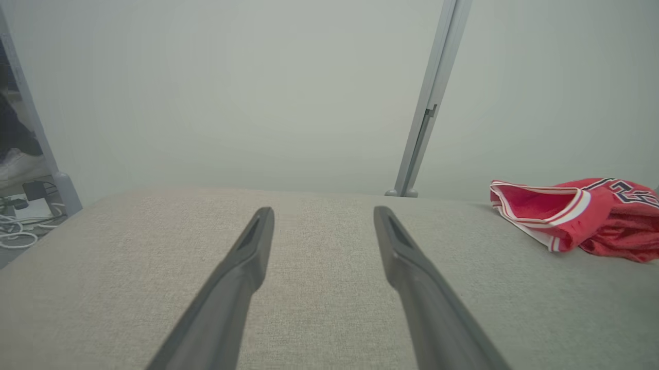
**Question:** Checking: how far is the garment seen at <581, 219> from my camera right now? I need it in mm.
**Answer:** 336 millimetres

**Question:** If you measured straight from pixel <220, 143> to the garment seen at <581, 219> with a ruler, what would you get? I need it in mm.
**Answer:** 727 millimetres

**Question:** How far off is pixel <315, 138> from whoever took this picture? I need it in mm.
**Answer:** 687 millimetres

**Question:** Work out how far pixel <333, 200> is from the camera's viewpoint. I need it in mm.
**Answer:** 434 millimetres

**Question:** Let me know the depth of pixel <220, 143>. I need it in mm.
**Answer:** 665 millimetres

